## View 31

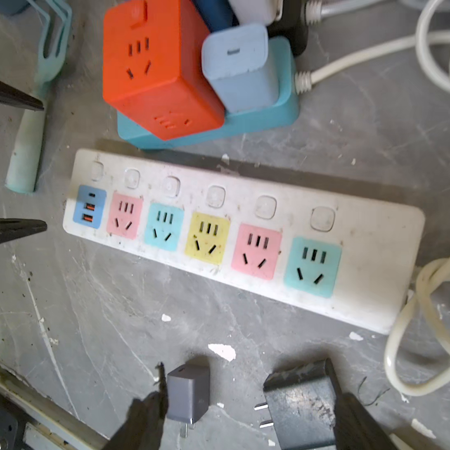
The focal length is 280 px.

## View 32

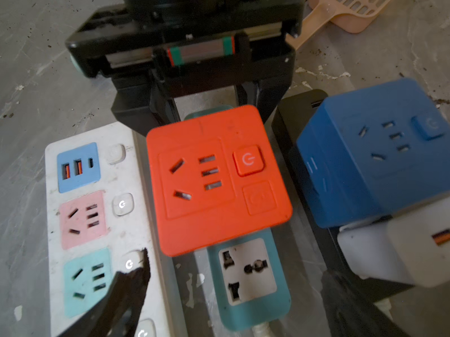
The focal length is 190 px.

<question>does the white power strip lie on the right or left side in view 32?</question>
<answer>left</answer>
